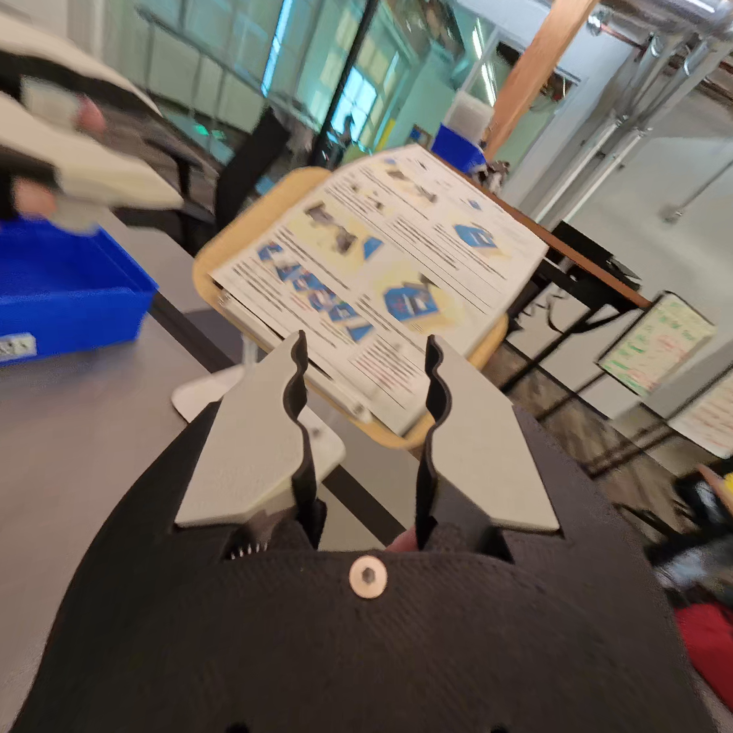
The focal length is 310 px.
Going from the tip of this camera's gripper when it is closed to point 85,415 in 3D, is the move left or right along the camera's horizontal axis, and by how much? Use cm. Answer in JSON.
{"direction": "left", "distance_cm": 32.0}

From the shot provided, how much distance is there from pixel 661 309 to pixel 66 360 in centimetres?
155.1

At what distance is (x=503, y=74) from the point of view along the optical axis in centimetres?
349.9

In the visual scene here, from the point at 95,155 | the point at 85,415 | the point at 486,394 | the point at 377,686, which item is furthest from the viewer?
the point at 85,415

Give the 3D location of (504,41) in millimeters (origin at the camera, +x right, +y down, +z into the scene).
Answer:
(1299, -3072, 2903)

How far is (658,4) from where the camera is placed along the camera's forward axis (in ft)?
5.865

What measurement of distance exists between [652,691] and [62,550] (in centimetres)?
39.2

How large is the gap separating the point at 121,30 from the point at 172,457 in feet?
18.707

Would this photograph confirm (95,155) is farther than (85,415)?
No

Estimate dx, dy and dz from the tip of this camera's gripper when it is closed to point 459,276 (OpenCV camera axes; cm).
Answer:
(11.6, -9.6, 23.0)

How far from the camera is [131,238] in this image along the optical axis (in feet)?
2.045

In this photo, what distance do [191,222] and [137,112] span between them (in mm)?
1078

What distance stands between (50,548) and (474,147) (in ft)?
5.381

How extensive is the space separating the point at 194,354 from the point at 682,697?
1.810 feet

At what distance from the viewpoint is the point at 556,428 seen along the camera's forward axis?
119.97 inches

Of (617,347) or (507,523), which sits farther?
(617,347)

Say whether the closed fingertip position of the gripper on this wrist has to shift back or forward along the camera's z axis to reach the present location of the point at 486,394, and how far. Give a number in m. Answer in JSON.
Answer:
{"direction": "back", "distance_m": 0.057}

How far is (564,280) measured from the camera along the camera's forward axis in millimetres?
1298

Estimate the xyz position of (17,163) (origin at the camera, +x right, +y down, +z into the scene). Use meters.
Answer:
(-0.154, -0.089, 0.135)

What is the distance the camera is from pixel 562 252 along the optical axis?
123.0 cm

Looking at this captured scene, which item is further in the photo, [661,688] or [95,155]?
[95,155]

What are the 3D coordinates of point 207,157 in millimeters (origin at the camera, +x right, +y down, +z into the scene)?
(-1844, -2419, 3566)

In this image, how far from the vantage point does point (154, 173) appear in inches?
6.93

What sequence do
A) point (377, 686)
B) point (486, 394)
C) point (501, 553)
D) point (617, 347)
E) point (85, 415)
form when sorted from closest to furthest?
1. point (377, 686)
2. point (501, 553)
3. point (486, 394)
4. point (85, 415)
5. point (617, 347)

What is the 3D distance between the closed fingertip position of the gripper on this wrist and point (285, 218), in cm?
30.3

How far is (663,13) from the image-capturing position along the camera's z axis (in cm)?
181.2

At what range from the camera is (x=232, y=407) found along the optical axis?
89mm
